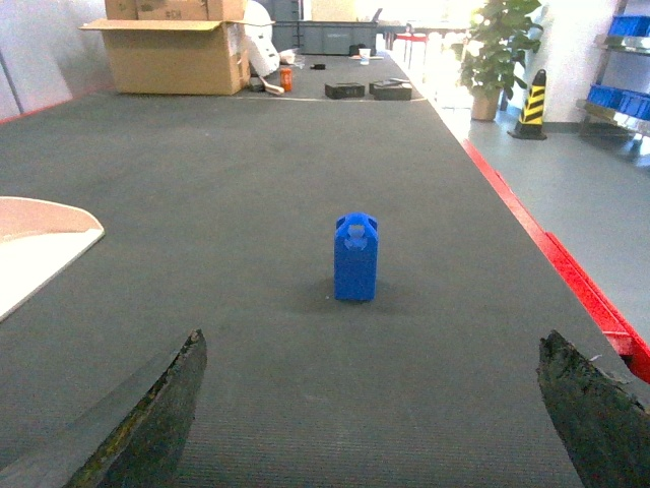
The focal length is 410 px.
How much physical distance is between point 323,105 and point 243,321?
3.742 ft

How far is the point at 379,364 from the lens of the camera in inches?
14.83

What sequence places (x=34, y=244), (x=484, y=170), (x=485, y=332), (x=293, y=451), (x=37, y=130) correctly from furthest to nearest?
(x=37, y=130) > (x=484, y=170) > (x=34, y=244) > (x=485, y=332) > (x=293, y=451)

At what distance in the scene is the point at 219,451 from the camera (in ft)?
1.006

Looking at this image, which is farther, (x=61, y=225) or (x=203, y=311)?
(x=61, y=225)

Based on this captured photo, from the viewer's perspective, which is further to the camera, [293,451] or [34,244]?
[34,244]

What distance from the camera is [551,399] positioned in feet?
0.308

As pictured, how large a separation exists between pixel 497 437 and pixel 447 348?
9.7 cm

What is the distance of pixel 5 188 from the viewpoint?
739 mm

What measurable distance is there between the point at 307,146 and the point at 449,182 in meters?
0.368

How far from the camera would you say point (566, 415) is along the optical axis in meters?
0.089

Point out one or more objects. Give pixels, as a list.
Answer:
- potted plant (493, 50)

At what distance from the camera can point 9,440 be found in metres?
0.314

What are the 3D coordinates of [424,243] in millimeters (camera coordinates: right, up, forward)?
(129, 10, 576)

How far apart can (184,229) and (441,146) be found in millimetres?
657

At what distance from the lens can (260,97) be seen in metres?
1.532

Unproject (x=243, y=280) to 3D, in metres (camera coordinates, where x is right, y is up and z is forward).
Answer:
(-0.109, -0.036, 0.493)

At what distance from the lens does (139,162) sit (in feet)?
2.882
